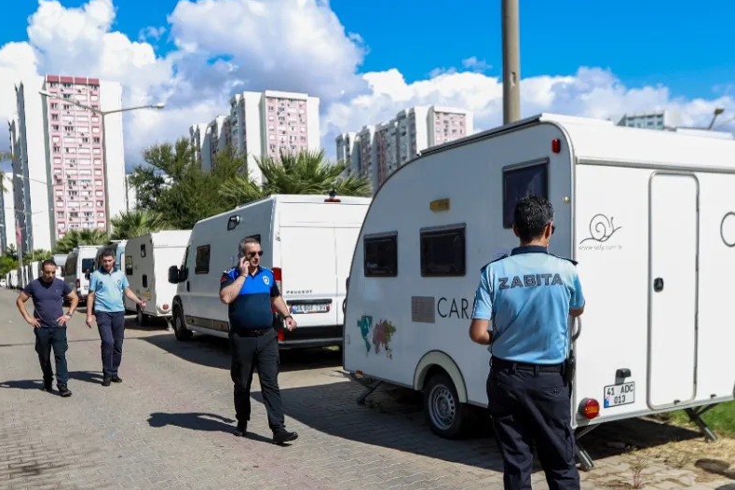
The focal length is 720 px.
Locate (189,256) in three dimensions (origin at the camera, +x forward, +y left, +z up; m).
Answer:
(16.09, 4.08, -0.29)

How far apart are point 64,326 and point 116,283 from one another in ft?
3.67

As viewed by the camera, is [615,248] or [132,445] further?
[132,445]

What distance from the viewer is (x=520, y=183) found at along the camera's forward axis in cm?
607

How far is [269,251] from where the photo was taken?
38.4 feet

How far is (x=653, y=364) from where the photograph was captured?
607 centimetres

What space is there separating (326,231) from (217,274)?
10.7ft

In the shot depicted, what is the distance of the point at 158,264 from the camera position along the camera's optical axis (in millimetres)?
19872

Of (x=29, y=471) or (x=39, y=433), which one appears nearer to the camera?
(x=29, y=471)

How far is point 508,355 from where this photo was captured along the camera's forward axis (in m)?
4.01

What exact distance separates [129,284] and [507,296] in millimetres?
20641

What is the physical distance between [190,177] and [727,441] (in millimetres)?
32336

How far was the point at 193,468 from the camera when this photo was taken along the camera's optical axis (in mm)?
6235

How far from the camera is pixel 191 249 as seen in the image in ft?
52.6

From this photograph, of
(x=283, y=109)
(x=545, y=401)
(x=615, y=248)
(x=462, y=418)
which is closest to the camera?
(x=545, y=401)

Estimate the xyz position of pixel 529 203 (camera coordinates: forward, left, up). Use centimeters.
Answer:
(417, -90, 22)

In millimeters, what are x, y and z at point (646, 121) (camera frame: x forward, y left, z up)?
(48139, -17450, 7587)

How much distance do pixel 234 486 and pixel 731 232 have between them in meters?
4.81

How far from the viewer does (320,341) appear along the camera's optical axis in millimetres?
12064

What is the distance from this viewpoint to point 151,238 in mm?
19989

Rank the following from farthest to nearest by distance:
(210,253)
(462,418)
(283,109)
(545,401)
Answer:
1. (283,109)
2. (210,253)
3. (462,418)
4. (545,401)

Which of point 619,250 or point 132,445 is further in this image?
point 132,445

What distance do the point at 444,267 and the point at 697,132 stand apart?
2.42m
